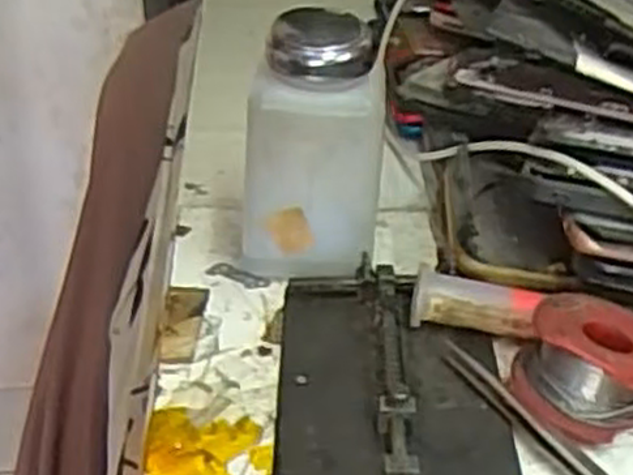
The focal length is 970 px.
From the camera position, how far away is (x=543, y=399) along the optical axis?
33.3 centimetres

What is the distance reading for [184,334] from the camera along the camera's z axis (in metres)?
0.373

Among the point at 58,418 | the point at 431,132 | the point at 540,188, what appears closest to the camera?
the point at 540,188

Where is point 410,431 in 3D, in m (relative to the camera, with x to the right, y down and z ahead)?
(0.032, 0.065, 0.324)

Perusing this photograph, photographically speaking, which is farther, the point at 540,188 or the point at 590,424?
the point at 540,188

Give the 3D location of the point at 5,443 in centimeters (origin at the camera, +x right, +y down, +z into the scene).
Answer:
(-56.1, 37.4, 179.4)

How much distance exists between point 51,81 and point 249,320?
47.66 inches

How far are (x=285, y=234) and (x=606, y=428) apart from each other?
0.145 meters

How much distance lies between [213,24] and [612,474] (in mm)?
529

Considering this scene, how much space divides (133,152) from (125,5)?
32.9cm

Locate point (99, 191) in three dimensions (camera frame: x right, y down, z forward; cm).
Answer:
(-27.8, -5.9, 127.6)

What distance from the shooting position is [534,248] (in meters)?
0.402

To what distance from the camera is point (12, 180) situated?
1.585m

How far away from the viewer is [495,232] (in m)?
0.410

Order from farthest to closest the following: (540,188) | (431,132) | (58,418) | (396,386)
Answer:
(58,418) → (431,132) → (540,188) → (396,386)

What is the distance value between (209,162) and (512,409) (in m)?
0.240

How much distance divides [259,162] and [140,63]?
2.746 feet

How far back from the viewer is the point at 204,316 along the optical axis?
381 millimetres

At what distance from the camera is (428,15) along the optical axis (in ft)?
2.031

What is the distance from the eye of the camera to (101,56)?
1.465 m

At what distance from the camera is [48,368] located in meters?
1.364

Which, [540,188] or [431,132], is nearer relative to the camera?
[540,188]
